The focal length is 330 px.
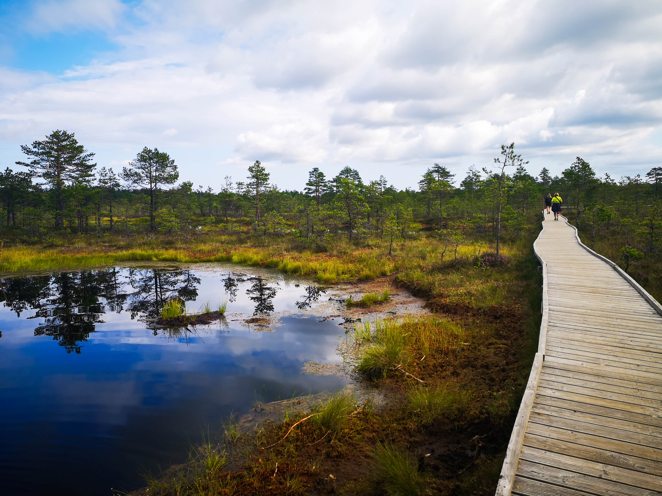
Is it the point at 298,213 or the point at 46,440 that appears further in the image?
the point at 298,213

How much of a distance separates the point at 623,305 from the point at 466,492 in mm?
6013

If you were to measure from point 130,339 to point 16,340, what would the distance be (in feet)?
9.54

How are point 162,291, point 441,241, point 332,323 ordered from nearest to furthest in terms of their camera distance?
1. point 332,323
2. point 162,291
3. point 441,241

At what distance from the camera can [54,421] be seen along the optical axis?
17.0 feet

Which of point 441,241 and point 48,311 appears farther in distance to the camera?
point 441,241

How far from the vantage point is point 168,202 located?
34.2 m

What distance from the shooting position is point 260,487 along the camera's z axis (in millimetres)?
3594

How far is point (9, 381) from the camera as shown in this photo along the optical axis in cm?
643

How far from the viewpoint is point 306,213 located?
25.9 metres

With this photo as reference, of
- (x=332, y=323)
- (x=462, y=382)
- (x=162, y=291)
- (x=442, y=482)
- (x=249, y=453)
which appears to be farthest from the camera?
(x=162, y=291)

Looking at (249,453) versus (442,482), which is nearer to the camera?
(442,482)

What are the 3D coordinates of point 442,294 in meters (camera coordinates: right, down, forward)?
(3.70, 1.54, 10.80)

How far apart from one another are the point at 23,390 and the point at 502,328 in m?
10.0

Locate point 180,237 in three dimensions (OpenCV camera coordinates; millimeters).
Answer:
(-12899, -878, 27953)

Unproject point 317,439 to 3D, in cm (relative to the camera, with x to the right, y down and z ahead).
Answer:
(-18, 260, 442)

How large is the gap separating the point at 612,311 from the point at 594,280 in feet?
8.54

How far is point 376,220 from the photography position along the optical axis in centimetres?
3338

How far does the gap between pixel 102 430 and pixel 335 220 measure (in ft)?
82.5

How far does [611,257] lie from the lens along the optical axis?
534 inches

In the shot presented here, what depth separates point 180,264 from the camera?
1852 cm

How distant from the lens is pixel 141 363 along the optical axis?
7.17 metres

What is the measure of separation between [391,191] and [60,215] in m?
37.2
